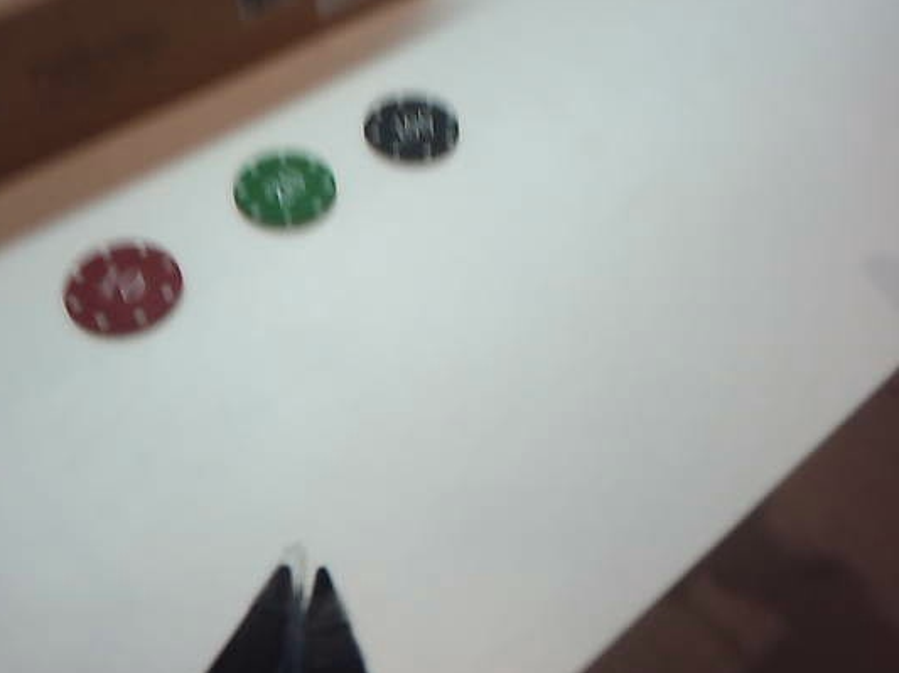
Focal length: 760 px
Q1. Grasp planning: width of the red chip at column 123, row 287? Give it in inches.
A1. around 1.5 inches

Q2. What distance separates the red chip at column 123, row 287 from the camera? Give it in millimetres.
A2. around 260 millimetres

